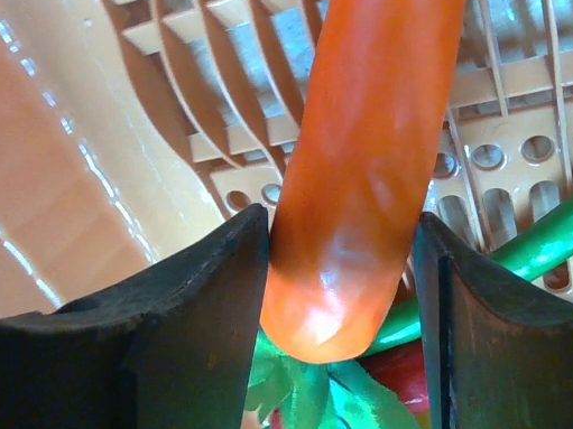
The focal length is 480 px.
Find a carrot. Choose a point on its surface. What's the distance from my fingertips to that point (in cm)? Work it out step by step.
Where the fingertips would meet: pixel (340, 218), depth ~ 14.9 cm
Carrot: pixel (359, 170), depth ~ 12.2 cm
Ahead = object depth - fingertip depth = 12.2 - 14.9 = -2.7 cm
Right of the fingertips ~ 0.6 cm
Down from the fingertips ~ -1.5 cm
Total distance = sqrt(ahead**2 + right**2 + down**2) = sqrt((-2.7)**2 + 0.6**2 + (-1.5)**2) = 3.1 cm
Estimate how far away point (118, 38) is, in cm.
15.2
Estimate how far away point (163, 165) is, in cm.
18.0
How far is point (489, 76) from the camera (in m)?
0.142
